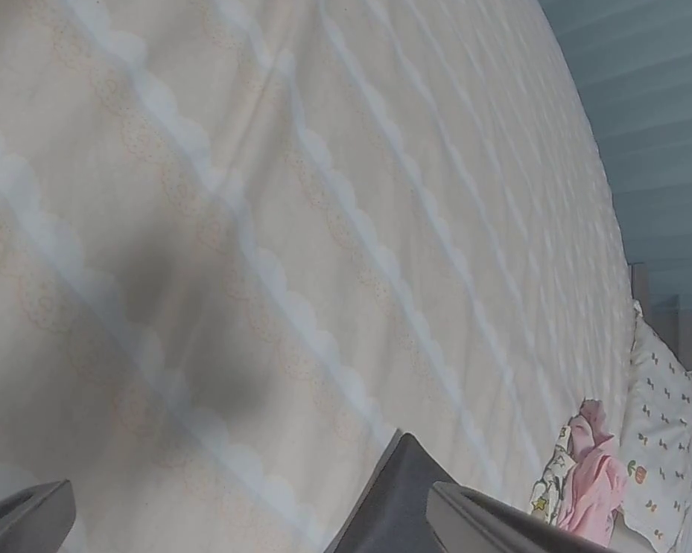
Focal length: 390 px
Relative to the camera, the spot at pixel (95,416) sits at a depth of 0.122 m.
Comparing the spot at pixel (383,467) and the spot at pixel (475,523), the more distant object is the spot at pixel (383,467).
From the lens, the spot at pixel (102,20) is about 0.134 m away.
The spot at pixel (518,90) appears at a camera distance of 0.528 m.
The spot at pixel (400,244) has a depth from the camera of 0.272 m.
